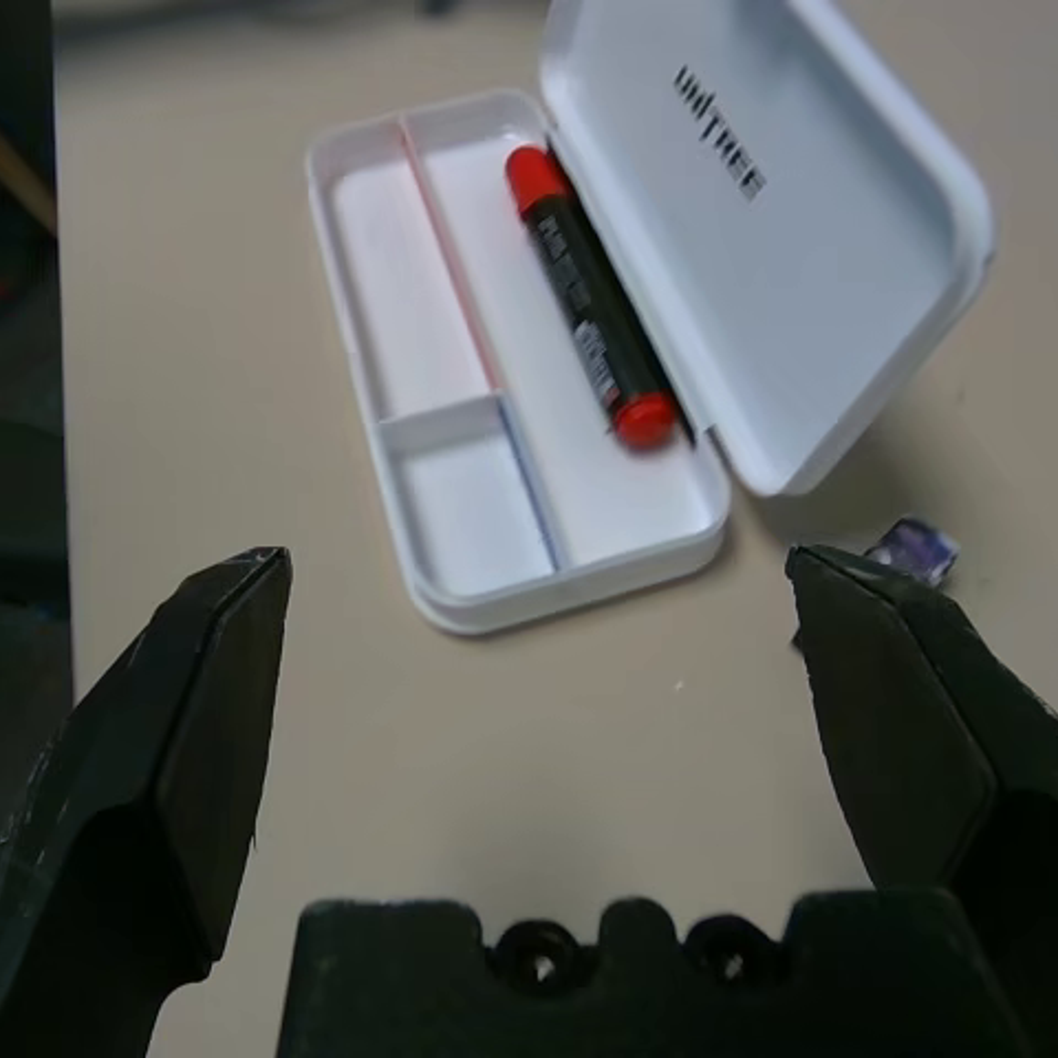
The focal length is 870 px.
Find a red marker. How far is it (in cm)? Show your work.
Position in the image: (613, 353)
Endpoints: (562, 309), (618, 283)
Span in the image = √((618 − 562)² + (309 − 283)²) = 62 px
Physical span ≈ 1.8 cm
Distance = focal length × physical span / span in the image = 870 × 1.8 / 62 = 25.3 cm
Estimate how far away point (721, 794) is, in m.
0.21
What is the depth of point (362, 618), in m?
0.24
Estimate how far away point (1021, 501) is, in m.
0.24
